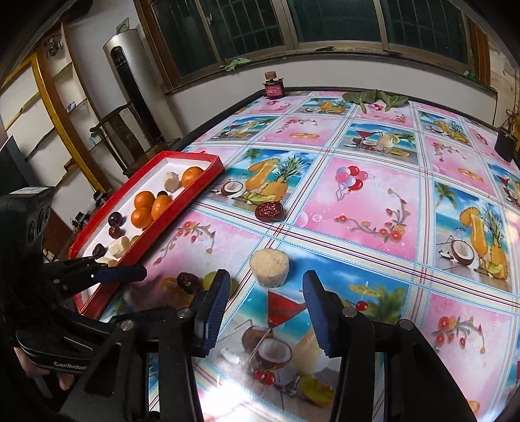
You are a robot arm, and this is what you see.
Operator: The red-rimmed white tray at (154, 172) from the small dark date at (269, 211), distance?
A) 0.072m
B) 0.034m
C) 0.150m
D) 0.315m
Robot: D) 0.315m
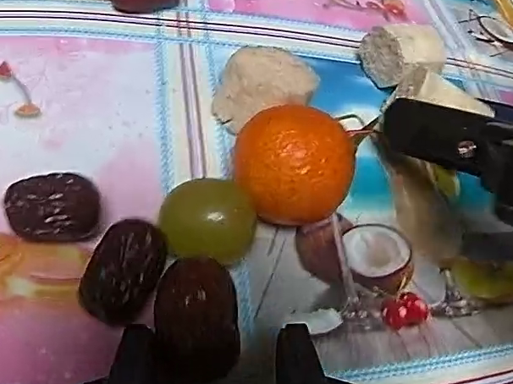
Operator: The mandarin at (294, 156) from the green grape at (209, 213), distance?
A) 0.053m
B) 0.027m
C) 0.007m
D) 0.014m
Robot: B) 0.027m
